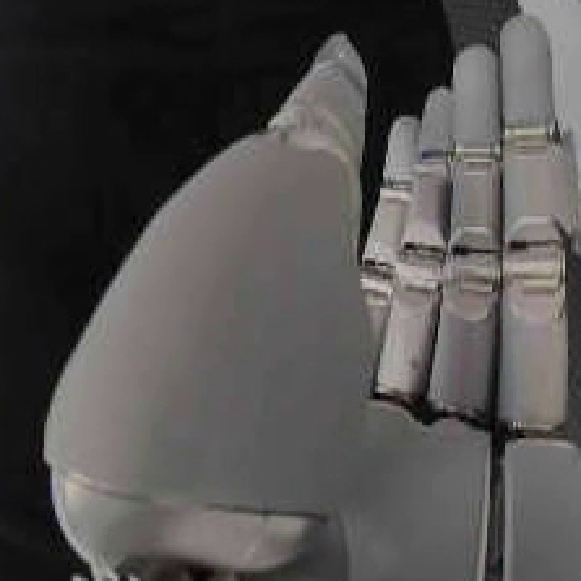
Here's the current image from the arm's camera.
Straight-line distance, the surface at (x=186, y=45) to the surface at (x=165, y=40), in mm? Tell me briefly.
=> Around 66 millimetres, point to point.
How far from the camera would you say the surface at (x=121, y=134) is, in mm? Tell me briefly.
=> I'd estimate 724 millimetres.
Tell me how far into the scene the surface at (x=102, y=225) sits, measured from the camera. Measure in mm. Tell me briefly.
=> Looks like 698 millimetres.
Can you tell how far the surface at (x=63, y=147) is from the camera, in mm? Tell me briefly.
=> It's 740 millimetres away.
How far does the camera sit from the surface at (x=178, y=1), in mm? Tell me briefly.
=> About 757 millimetres from the camera.
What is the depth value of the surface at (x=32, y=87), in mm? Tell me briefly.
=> 787 millimetres, roughly.
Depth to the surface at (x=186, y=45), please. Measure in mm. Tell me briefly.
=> The camera is 734 millimetres from the surface at (x=186, y=45).
